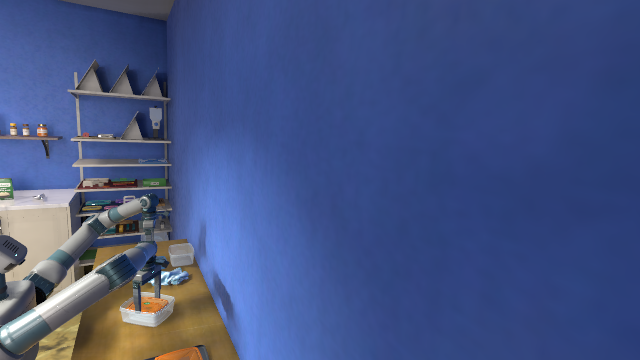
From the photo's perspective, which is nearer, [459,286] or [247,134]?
[459,286]

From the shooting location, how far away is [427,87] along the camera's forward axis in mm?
432

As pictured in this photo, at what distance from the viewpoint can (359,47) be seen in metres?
0.557

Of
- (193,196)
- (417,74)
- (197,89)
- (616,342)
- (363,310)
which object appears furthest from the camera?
(193,196)

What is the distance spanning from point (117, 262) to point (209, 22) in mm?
1150

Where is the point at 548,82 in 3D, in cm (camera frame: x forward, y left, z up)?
(30.7, -21.4, 9.1)

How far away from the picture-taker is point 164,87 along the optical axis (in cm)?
339.1

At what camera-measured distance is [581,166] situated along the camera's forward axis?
0.287m

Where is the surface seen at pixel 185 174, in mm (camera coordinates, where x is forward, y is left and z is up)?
(2449, 1005, 41)

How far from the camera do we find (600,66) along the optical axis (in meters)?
0.273

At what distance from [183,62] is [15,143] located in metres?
1.873

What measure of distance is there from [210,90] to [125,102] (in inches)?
86.41

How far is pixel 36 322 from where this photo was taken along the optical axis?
3.156 ft

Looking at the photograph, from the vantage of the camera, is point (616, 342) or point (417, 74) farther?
point (417, 74)

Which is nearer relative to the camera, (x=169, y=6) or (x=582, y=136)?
(x=582, y=136)

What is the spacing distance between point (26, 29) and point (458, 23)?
3783mm

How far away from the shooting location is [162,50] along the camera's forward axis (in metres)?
3.337

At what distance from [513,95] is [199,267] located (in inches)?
80.27

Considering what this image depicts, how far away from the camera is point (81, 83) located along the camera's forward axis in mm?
2801

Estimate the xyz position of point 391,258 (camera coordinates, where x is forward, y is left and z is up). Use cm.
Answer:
(50.3, -11.0, -12.1)

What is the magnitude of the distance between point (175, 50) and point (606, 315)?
3115 mm

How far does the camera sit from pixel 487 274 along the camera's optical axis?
0.366 meters

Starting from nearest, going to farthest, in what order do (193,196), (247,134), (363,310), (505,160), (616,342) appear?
1. (616,342)
2. (505,160)
3. (363,310)
4. (247,134)
5. (193,196)
